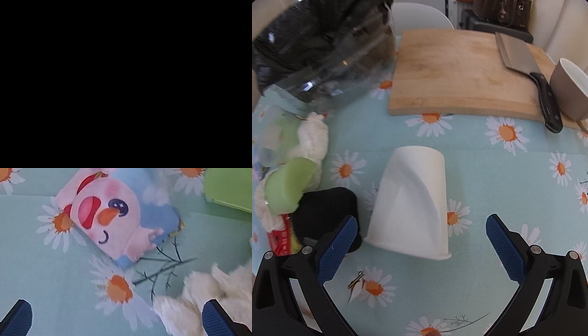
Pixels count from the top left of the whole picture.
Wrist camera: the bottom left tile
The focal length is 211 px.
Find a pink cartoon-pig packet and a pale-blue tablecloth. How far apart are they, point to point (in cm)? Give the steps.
Pink cartoon-pig packet: at (113, 211), depth ≈ 15.3 cm
Pale-blue tablecloth: at (35, 259), depth ≈ 17.5 cm
Difference across the image ≈ 7.8 cm
Depth difference = 17.5 - 15.3 = 2.2 cm
Distance = sqrt(difference across the image^2 + depth difference^2) = sqrt(7.8^2 + 2.2^2) = 8.1 cm
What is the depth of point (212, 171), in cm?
18.0
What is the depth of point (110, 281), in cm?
16.7
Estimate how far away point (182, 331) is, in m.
0.128
